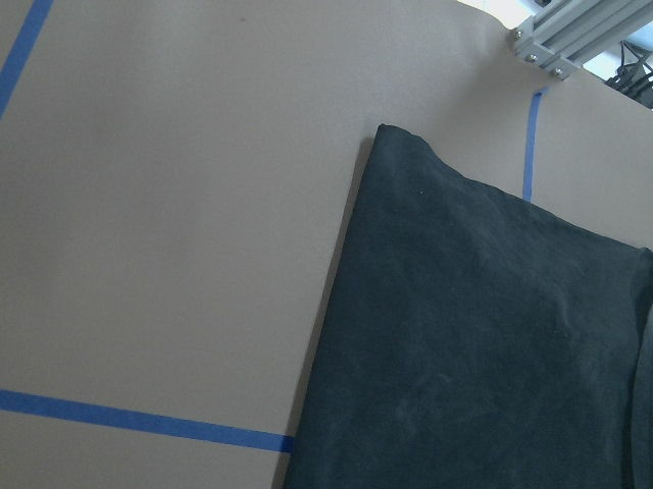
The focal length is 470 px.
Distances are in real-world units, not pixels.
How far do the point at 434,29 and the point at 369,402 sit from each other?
32.7cm

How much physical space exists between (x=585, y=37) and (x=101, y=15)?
0.40 metres

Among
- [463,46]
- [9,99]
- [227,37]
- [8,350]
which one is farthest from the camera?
[463,46]

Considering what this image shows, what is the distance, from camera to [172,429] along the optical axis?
277mm

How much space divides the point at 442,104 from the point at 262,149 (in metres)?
0.17

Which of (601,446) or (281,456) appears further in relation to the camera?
(601,446)

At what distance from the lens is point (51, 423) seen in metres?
0.25

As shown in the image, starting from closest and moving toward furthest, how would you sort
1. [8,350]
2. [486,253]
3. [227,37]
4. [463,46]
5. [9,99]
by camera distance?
[8,350] < [9,99] < [227,37] < [486,253] < [463,46]

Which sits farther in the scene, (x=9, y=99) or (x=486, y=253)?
(x=486, y=253)

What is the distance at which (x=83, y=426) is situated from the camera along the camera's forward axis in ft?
0.85

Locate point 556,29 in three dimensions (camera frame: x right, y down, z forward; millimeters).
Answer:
(204, -194, 420)

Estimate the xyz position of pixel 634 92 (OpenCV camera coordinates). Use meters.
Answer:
(0.415, -0.210, 0.638)

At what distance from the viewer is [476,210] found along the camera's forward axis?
392 mm

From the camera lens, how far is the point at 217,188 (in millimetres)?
318

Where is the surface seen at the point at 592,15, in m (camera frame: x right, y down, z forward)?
(0.224, -0.196, 0.398)

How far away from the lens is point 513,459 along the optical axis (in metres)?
0.36

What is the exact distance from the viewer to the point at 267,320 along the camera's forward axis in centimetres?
31.2

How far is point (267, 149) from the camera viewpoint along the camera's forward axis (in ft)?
1.11

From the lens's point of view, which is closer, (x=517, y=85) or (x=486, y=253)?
(x=486, y=253)

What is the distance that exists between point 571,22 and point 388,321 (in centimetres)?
31.1

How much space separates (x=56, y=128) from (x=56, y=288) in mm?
98

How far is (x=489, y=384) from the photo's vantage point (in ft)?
1.19

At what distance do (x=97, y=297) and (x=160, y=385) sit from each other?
0.06m
